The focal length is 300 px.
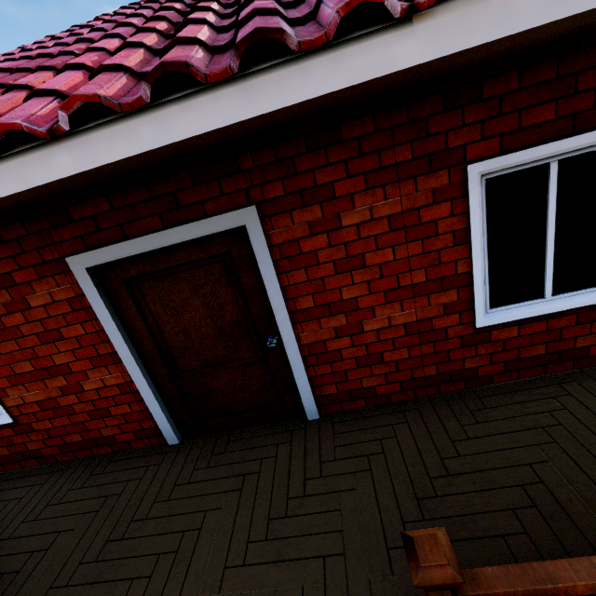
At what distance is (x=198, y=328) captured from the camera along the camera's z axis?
293 cm

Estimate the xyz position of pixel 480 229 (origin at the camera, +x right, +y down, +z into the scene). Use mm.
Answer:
(1479, -553, 2408)

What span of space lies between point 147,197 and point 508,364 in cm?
360

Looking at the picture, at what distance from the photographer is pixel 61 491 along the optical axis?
125 inches

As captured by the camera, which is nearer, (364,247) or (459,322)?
(364,247)

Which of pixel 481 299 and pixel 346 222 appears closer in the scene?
pixel 346 222

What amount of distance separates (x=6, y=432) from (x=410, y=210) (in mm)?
4960

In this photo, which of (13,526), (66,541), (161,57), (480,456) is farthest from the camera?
(13,526)

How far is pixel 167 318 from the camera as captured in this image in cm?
291

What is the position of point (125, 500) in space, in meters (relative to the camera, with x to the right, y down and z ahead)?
(-1.65, 1.93, 2.84)

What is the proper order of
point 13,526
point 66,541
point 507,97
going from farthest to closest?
point 13,526 → point 66,541 → point 507,97

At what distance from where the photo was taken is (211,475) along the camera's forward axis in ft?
9.35

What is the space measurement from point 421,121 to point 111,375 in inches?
144

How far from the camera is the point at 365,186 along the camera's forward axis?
2334 millimetres

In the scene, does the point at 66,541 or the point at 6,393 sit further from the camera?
the point at 6,393

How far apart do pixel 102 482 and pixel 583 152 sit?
521 centimetres

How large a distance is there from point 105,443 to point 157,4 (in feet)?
18.7

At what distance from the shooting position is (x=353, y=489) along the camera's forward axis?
2371 millimetres

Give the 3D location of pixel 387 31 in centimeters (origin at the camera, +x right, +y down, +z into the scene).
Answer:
(45, -133, 148)

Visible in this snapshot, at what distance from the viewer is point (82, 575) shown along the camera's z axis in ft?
7.55

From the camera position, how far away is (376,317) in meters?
2.75

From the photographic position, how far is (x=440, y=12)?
1.45 metres

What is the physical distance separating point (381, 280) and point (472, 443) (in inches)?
60.5
